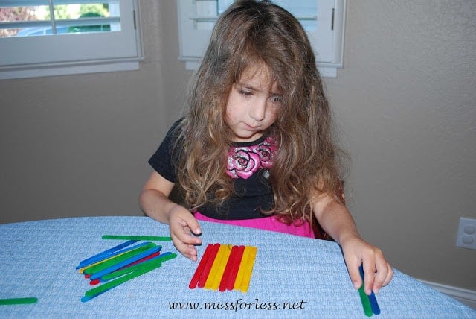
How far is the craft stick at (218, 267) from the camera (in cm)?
74.7
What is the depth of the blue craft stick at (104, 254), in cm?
78.5
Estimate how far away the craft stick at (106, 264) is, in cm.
76.0
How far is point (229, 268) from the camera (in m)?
0.738
